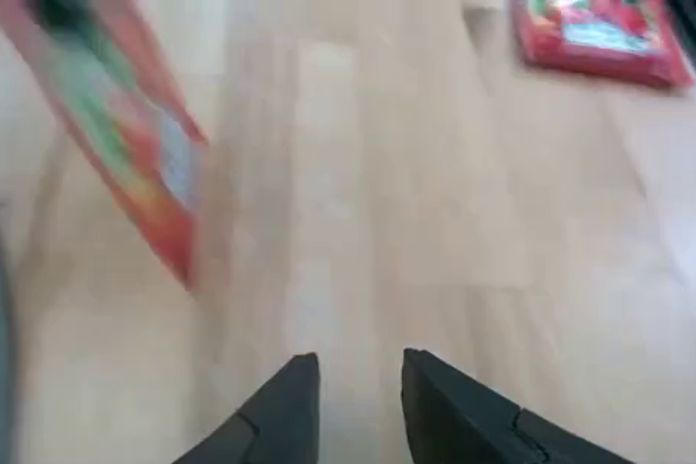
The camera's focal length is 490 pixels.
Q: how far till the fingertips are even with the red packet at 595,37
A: 11.2 cm
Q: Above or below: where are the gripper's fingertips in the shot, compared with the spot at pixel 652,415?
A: above
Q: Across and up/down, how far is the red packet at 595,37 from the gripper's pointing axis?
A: 9.9 cm to the right, 7.9 cm up
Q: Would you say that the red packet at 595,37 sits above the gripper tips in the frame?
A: yes
